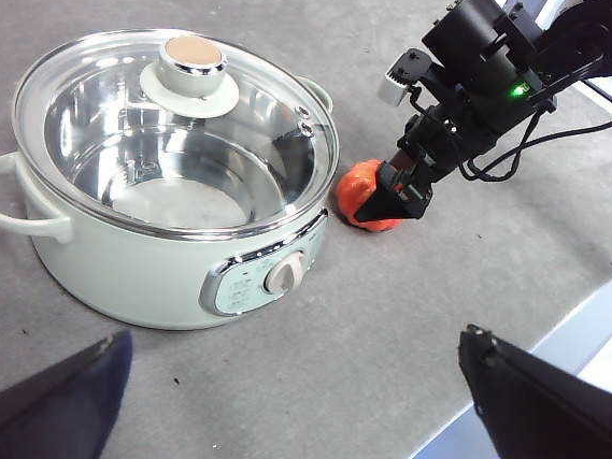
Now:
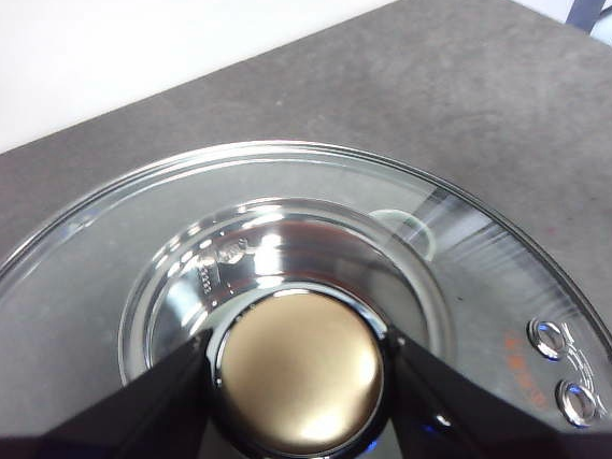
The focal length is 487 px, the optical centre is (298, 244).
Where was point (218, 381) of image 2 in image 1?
moved
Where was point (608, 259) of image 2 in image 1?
[477, 188]
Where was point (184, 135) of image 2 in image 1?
[112, 16]
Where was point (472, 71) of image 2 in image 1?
[394, 32]
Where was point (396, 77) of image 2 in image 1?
[327, 20]
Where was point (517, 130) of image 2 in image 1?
hidden
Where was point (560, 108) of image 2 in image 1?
hidden
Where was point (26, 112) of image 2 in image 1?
out of view
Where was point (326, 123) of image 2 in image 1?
[255, 39]
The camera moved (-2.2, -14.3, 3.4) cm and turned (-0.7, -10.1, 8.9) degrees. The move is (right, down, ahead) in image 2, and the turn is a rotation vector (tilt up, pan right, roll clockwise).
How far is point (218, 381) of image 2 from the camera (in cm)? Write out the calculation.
Same point in image 1: it moved, so can't triangulate
Depth ≈ 10.6 cm
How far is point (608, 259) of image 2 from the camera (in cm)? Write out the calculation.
Same point in image 1: (477, 188)
Lens distortion: small
Without the rotation = (477, 188) rotated by (0.7, 10.1, -8.9) degrees = (570, 141)
Parallax in y = 141 - 259 = -118 px
Pixels from centre = 141 - 244 = -103 px
Depth = (focal length × move down - pixels from centre × move ahead) / parallax = (487 × (-14.3) - (-103) × 3.4) / (-118) = (-6964.1 - (-350.2)) / (-118) = -6613.9 / (-118) = 56.0 cm
